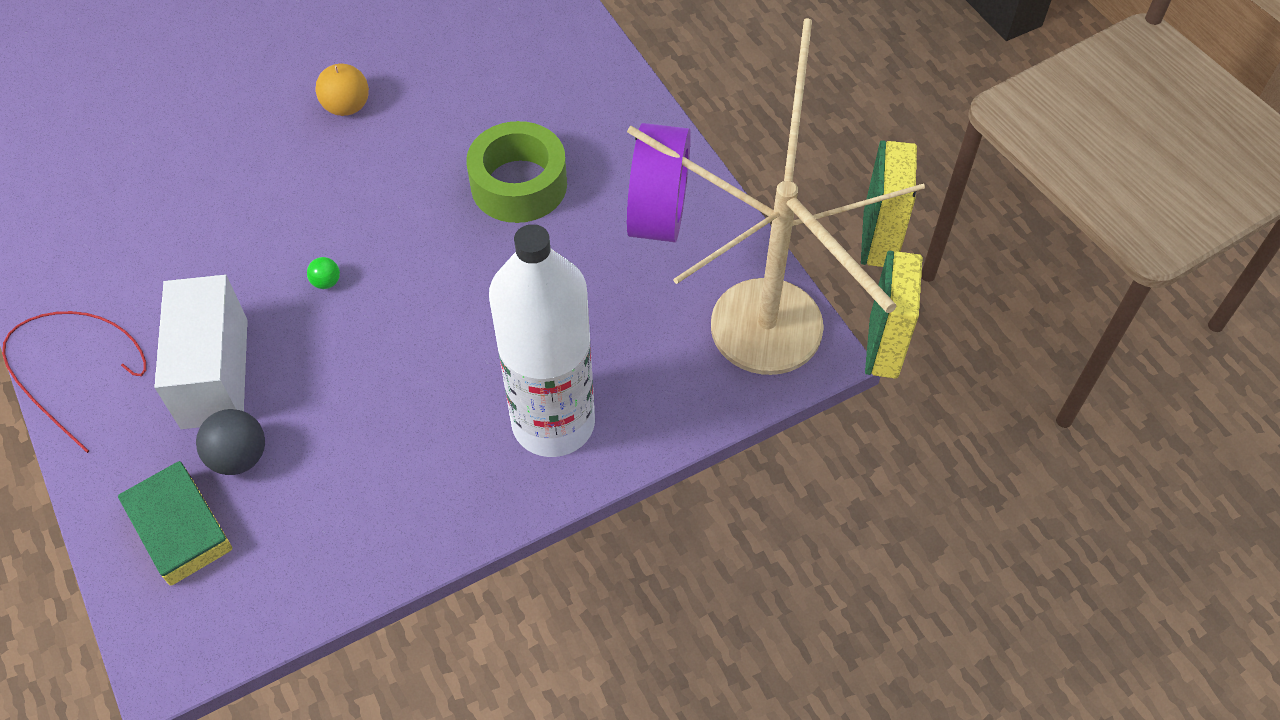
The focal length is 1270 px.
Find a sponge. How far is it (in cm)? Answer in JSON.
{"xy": [896, 322], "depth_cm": 111.8}
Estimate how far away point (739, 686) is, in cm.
200.8
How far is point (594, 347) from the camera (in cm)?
138.3
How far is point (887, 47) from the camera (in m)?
2.766
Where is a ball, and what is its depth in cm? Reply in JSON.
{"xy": [230, 442], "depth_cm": 125.0}
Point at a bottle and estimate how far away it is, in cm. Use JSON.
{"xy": [544, 345], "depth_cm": 113.2}
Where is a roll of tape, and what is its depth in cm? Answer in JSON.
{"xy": [511, 149], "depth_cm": 150.7}
